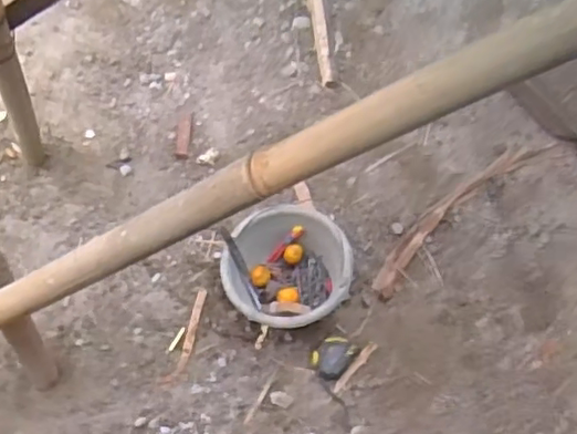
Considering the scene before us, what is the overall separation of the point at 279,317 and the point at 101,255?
1.838ft

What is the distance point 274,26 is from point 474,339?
93.7cm

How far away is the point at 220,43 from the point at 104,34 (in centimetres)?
30.2

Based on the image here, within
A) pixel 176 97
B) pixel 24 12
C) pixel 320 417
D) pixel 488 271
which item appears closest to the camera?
pixel 24 12

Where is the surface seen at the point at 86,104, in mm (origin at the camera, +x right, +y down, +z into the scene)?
(-499, -277, 1695)

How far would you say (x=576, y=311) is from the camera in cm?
149.8

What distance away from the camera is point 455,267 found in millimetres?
1544

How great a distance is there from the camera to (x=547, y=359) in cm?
144.1

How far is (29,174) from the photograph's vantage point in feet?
5.227

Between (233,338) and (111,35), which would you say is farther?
(111,35)

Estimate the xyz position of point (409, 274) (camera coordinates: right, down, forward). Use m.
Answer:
(0.262, 0.125, 1.529)

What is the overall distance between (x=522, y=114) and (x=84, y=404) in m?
1.200

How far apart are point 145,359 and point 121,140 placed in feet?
1.796

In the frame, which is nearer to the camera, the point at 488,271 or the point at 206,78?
the point at 488,271

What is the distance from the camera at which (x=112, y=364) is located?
141.4cm

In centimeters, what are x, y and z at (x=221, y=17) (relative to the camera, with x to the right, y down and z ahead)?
(-17.7, -52.3, 184.3)

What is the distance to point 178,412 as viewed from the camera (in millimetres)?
1380

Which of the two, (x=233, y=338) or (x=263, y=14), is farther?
(x=263, y=14)

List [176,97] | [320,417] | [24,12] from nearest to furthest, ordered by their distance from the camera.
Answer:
[24,12] → [320,417] → [176,97]

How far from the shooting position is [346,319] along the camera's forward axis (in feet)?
4.774

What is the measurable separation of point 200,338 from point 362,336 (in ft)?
1.112

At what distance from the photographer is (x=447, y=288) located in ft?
5.002

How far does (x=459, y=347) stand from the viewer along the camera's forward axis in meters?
1.462
